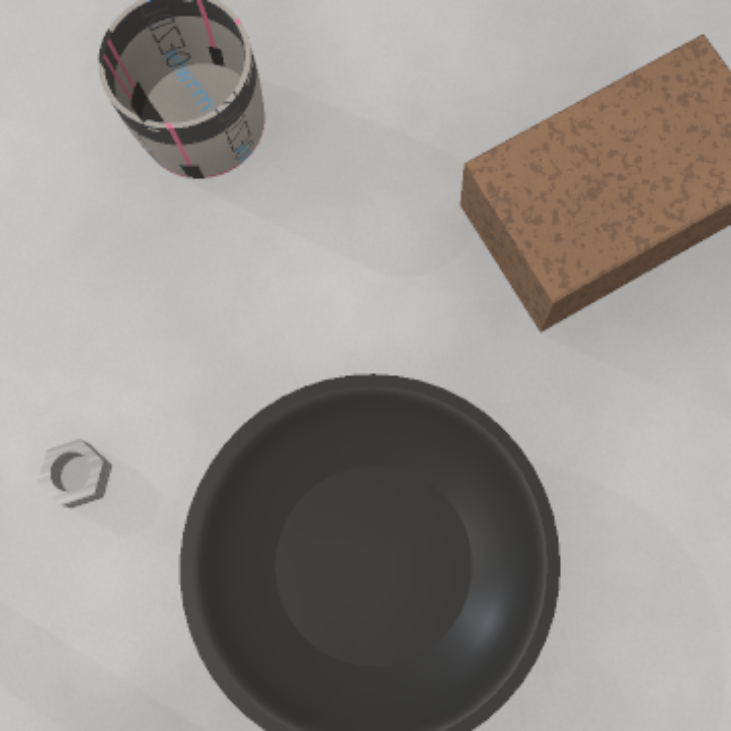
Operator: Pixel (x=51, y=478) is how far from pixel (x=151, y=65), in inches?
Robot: 4.9in.
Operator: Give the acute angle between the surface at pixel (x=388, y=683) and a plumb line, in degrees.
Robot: 61°.
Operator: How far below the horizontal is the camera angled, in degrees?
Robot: 76°.
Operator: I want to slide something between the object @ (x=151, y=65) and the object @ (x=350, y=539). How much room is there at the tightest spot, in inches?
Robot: 2.9in.
